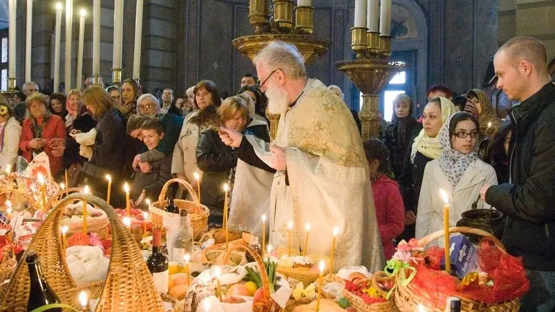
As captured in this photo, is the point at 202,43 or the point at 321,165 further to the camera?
the point at 202,43

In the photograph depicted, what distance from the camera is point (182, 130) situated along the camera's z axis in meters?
4.80

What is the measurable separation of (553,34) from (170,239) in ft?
14.3

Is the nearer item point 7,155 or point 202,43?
point 7,155

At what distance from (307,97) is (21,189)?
1.94 metres

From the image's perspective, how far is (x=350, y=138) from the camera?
9.05 ft

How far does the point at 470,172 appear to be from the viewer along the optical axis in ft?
10.8

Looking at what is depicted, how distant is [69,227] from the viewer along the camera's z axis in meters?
2.78

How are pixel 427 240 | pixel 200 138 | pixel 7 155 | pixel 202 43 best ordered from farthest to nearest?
pixel 202 43
pixel 7 155
pixel 200 138
pixel 427 240

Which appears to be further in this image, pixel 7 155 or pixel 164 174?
pixel 7 155

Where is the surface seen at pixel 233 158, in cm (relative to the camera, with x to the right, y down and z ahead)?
(-32, 2, 395)

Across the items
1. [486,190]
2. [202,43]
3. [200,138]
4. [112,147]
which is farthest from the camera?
[202,43]

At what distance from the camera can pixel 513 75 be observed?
7.70 feet

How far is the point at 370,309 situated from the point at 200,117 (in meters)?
1.87

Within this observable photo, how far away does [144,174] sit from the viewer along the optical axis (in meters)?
4.74

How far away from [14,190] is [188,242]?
4.65 feet

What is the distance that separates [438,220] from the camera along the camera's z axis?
341 centimetres

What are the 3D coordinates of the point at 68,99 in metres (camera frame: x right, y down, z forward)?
(-2.35, -0.63, 6.07)

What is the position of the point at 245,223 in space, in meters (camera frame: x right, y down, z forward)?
(-0.21, 0.46, 3.65)

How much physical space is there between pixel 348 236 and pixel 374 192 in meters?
0.79

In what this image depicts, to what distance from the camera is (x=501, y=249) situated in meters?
1.89

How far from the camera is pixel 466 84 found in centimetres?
1159

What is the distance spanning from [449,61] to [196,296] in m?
11.2
